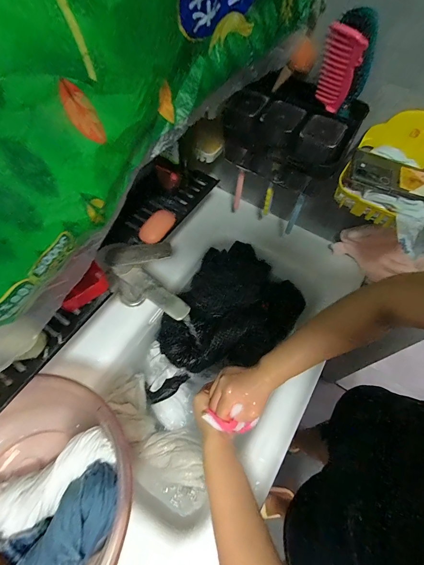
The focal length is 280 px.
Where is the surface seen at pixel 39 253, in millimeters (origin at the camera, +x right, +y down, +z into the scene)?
(-146, -25, 241)

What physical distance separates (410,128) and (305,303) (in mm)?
419

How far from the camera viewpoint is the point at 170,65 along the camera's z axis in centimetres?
31.0

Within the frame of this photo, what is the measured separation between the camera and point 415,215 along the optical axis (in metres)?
0.466

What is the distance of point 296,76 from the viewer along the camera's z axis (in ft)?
1.500

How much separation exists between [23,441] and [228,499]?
0.383m

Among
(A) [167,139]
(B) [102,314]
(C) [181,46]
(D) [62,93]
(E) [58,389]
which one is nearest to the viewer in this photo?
(D) [62,93]

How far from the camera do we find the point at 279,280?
29.33 inches

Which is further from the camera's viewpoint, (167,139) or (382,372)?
(382,372)

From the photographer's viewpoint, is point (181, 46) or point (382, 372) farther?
point (382, 372)

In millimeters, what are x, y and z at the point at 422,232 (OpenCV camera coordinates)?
(344, -81, 463)

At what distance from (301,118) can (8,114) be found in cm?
42.6

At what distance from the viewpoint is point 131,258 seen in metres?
0.509

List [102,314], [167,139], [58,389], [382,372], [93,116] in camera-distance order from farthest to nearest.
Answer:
[382,372], [102,314], [58,389], [167,139], [93,116]

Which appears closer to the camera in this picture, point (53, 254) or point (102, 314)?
point (53, 254)

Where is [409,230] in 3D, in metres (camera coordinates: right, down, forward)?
(0.331, -0.086, 0.475)

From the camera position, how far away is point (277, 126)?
47.7cm

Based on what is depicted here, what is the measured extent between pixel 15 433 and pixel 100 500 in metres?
0.212

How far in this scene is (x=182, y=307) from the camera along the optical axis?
0.508 m

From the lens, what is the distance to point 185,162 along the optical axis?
2.054ft

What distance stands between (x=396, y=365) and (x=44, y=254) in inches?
59.83

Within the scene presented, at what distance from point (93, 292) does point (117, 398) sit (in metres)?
0.255

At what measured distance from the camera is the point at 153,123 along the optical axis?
0.331 m
